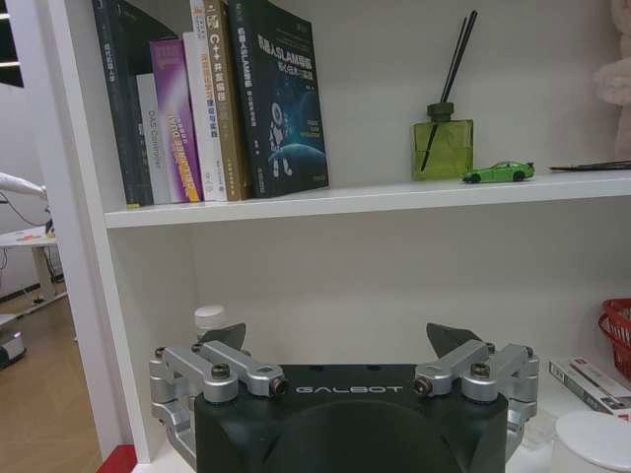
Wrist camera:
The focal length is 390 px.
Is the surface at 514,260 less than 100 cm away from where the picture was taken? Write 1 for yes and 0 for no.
1
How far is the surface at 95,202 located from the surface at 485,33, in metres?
approx 0.613 m
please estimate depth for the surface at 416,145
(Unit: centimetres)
Somewhere near 60.7 cm.
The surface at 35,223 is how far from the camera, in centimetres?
Estimated at 383.2 cm.
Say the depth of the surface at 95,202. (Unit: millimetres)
452 mm or so.
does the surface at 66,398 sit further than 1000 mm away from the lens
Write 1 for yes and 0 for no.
1
